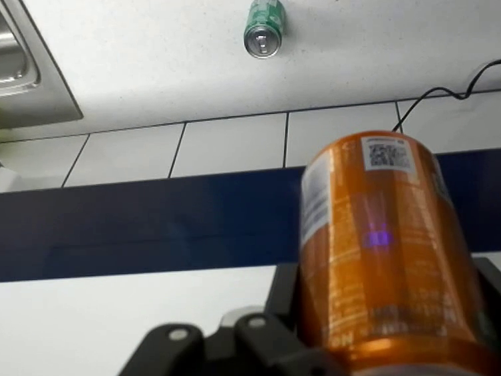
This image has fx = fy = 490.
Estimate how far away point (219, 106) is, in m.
0.927
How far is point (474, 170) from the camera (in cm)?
25.7
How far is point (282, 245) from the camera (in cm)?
23.9
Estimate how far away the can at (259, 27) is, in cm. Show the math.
Physical size ≈ 5.5 cm
Opposite edges: (246, 25), (282, 31)
Size in the image = √((282 − 246)² + (31 − 25)²) = 36 px
Distance from the camera = focal length × physical size ÷ size in the image = 490 × 5.5 ÷ 36 = 74.9 cm
